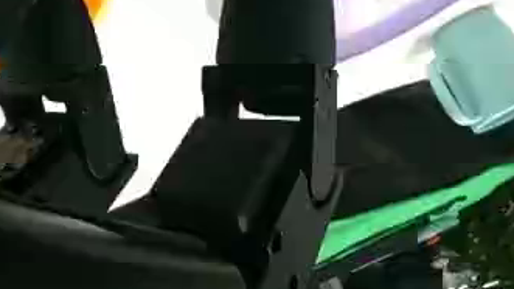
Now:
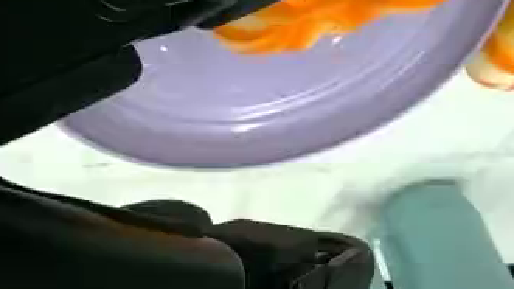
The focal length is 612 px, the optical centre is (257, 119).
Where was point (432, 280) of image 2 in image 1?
[484, 86]
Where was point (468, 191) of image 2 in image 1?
[497, 9]
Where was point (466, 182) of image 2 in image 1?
[496, 3]
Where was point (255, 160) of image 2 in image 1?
[369, 48]
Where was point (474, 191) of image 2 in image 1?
[501, 6]
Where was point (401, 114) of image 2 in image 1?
out of view
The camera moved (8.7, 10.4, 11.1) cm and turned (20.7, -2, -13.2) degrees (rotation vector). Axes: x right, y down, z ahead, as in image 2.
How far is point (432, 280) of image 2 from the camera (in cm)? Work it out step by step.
Same point in image 1: (484, 86)
Lens distortion: small
Without the rotation = (484, 86) rotated by (-20.7, 2, 13.2) degrees = (499, 374)
Shift in y = 374 - 280 = 94 px
Pixels from centre = 374 - 119 = 255 px
Depth = (focal length · move down - pixels from centre · move ahead) / shift = (612 · 10.4 - 255 · 11.1) / 94 = (6364.8 - 2830.5) / 94 = 3534.3 / 94 = 37.6 cm
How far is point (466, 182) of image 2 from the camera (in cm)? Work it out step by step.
Same point in image 1: (496, 3)
Lens distortion: small
Without the rotation = (496, 3) rotated by (-20.7, 2, 13.2) degrees = (519, 287)
Shift in y = 287 - 182 = 105 px
Pixels from centre = 287 - 119 = 168 px
Depth = (focal length · move down - pixels from centre · move ahead) / shift = (612 · 10.4 - 168 · 11.1) / 105 = (6364.8 - 1864.8) / 105 = 4500 / 105 = 42.9 cm
